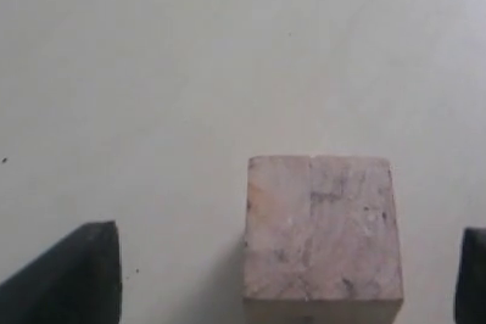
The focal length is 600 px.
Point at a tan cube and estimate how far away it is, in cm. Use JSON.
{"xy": [322, 277], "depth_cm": 14.5}
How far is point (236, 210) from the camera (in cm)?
19.7
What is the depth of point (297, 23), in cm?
24.4
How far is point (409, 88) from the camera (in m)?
0.226
